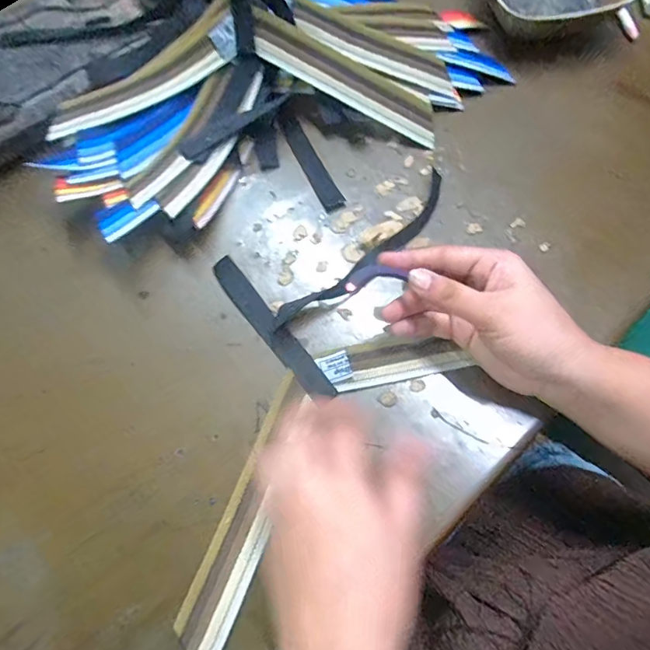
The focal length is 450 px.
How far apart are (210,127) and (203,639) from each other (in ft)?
1.193

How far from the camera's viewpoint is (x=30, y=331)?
33.5 centimetres

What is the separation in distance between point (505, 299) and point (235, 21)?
0.306m

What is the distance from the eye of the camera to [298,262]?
35.3 centimetres

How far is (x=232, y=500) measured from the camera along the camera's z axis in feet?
0.941

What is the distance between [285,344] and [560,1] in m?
0.432

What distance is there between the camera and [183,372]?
0.325m

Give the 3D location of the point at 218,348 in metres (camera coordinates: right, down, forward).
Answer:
(-0.077, 0.017, 0.331)

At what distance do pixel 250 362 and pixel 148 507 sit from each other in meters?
0.114

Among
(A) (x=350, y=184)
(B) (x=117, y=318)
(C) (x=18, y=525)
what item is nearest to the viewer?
(C) (x=18, y=525)

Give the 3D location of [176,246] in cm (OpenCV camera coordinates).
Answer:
(-11.7, -6.2, 36.2)

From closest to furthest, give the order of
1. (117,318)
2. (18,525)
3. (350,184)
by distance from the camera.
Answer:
(18,525) < (117,318) < (350,184)

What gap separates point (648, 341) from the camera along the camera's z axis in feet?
2.324

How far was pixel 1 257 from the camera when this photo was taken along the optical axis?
0.364 meters

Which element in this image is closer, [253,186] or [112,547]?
[112,547]

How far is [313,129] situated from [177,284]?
18.3 cm

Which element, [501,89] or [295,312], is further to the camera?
[501,89]

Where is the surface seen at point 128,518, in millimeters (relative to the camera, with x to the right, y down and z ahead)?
(-126, 124, 292)

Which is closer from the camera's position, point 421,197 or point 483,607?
point 483,607

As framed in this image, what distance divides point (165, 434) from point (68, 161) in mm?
227

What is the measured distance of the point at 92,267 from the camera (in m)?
0.359

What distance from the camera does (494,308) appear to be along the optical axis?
0.264 meters

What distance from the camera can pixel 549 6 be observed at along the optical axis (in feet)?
1.453
